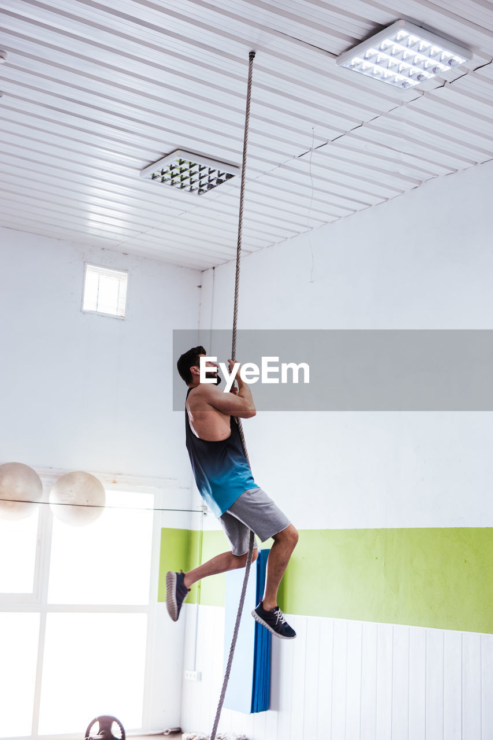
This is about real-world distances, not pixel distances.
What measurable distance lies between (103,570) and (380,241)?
3606 mm

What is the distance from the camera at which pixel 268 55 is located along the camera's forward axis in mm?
4008

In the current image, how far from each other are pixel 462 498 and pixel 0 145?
3.78 metres

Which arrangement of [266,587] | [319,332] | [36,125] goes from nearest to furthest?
1. [266,587]
2. [36,125]
3. [319,332]

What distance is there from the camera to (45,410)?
21.0 ft

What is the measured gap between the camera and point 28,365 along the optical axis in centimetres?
638

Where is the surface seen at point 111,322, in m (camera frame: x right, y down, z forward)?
(-1.22, -0.43, 6.88)

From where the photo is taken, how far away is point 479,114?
4.46 m

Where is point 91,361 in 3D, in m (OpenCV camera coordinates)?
(-1.37, -0.07, 6.72)

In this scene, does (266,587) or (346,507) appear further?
(346,507)

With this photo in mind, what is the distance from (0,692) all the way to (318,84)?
5002 millimetres

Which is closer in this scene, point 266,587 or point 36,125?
point 266,587

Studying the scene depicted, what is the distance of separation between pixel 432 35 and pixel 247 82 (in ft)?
3.44

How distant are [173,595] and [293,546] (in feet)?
2.09

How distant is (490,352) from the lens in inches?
184

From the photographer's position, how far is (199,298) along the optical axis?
24.7 ft

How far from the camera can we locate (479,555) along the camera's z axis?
14.8ft

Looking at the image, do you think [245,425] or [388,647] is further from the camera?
[245,425]

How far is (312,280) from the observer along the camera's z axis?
241 inches

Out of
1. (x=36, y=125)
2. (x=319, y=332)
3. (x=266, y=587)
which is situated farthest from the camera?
(x=319, y=332)

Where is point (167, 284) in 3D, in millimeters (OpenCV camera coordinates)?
(-759, -817, 7301)

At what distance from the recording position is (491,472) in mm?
4531

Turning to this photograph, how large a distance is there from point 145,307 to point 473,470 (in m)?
3.59
